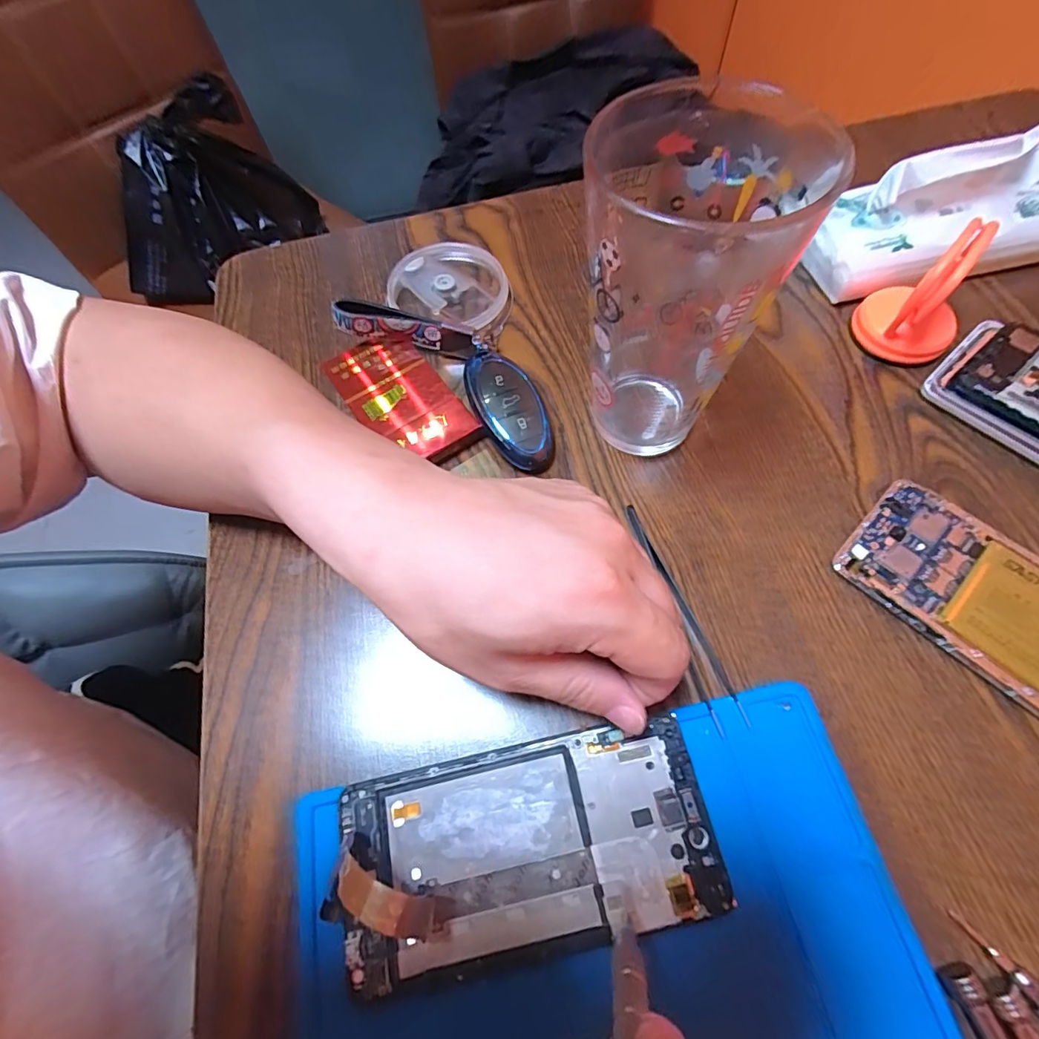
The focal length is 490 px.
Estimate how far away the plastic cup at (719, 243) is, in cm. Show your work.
Edges: (813, 108), (601, 438)
Real size across the line of sight ≈ 18.6 cm
Size in pixels = √((813 − 601)² + (438 − 108)²) = 392 px
Depth = focal length × real size / size in pixels = 490 × 18.6 / 392 = 23.2 cm
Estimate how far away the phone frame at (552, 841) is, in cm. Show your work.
Edges: (320, 906), (707, 810)
Real size across the line of sight ≈ 16.1 cm
Size in pixels = √((707 − 320)² + (906 − 810)²) = 399 px
Depth = focal length × real size / size in pixels = 490 × 16.1 / 399 = 19.8 cm
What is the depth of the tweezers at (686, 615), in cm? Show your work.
Edges: (626, 507), (748, 727)
Real size across the line of sight ≈ 12.2 cm
Size in pixels = √((748 − 626)² + (727 − 507)²) = 252 px
Depth = focal length × real size / size in pixels = 490 × 12.2 / 252 = 23.7 cm
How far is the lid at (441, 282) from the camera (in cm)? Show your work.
Edges: (386, 289), (510, 289)
Real size across the line of sight ≈ 8.4 cm
Size in pixels = 510 − 386 = 124 px
Depth = focal length × real size / size in pixels = 490 × 8.4 / 124 = 33.2 cm
